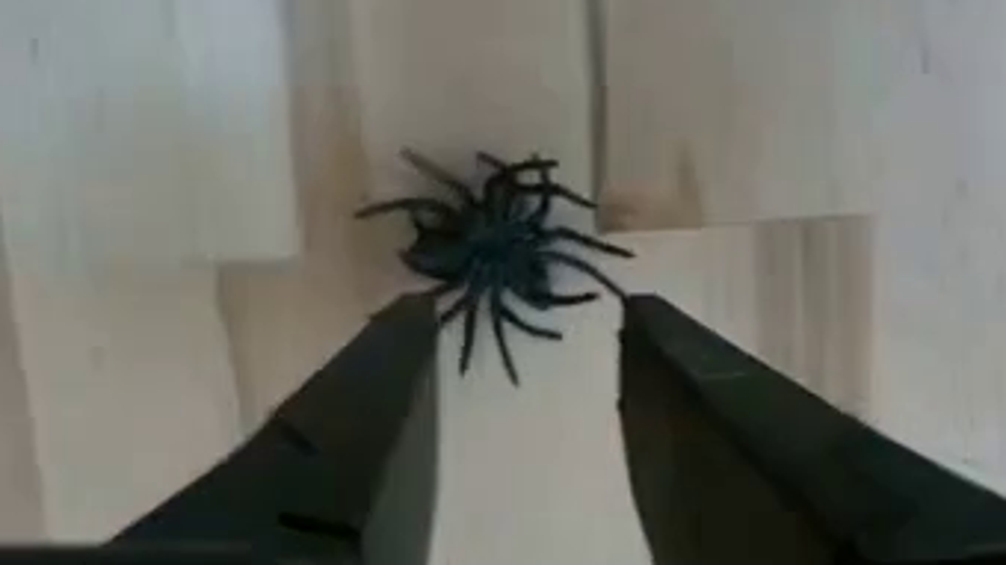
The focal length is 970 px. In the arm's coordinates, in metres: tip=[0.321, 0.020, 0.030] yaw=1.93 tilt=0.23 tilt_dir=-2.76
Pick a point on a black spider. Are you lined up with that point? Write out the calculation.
Black spider: at (498, 252)
Spot straight below the gripper: (530, 278)
Gap right in the image ≈ -0.004 m
Gap up in the image ≈ 0.004 m
Image right, in the arm's axes = (cos(yaw), sin(yaw)) = (cos(1.93), sin(1.93)) = (-0.352, 0.936)
Image up, in the arm's axes = (-sin(yaw), cos(yaw)) = (-0.936, -0.352)
Move = gap right × image right + gap up × image up = -0.004 × (-0.352, 0.936) + 0.004 × (-0.936, -0.352) = (-0.002, -0.005) m
Goal = tip + move = (0.321, 0.020) + (-0.002, -0.005) = (0.319, 0.015) m
Distance to move = √((-0.002)² + (-0.005)²) = 0.005 m
Lined up (within 0.02 m)? 0.005 < 0.02, so yes
